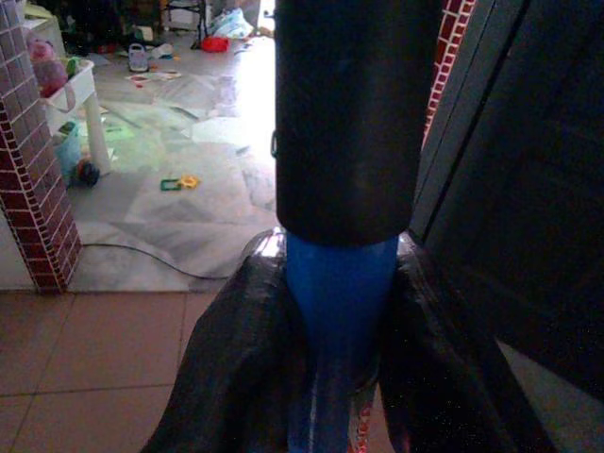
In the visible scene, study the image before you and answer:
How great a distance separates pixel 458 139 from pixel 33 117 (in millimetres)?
977

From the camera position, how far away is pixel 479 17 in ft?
2.530

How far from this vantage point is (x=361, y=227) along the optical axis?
6.1cm

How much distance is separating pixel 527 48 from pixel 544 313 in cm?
63.3

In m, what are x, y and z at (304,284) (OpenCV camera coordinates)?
(0.000, 0.011, 0.065)

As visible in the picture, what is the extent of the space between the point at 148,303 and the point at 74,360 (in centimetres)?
21.1

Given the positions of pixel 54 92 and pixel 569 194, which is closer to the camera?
pixel 569 194

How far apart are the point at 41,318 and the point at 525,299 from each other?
3.994 feet

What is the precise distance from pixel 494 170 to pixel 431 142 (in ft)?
0.522

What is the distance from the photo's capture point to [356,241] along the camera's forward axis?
61 millimetres

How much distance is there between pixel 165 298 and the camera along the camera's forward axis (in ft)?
3.438

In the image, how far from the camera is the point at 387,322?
70mm

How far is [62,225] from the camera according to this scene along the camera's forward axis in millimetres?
1004

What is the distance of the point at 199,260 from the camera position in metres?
1.178

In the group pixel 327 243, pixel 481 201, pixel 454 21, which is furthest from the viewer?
pixel 481 201

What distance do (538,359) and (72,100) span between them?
1.481 metres

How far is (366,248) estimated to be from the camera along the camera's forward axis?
6.3 centimetres

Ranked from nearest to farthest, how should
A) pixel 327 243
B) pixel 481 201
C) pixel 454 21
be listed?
pixel 327 243
pixel 454 21
pixel 481 201

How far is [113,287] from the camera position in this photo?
1.054m

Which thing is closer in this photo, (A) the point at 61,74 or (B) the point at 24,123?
(B) the point at 24,123

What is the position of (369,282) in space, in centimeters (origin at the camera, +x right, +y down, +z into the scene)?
(1.1, 1.1, 6.5)

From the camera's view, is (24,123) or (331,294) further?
(24,123)

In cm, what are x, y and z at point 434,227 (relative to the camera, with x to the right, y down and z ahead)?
(36.5, 2.3, 106.1)
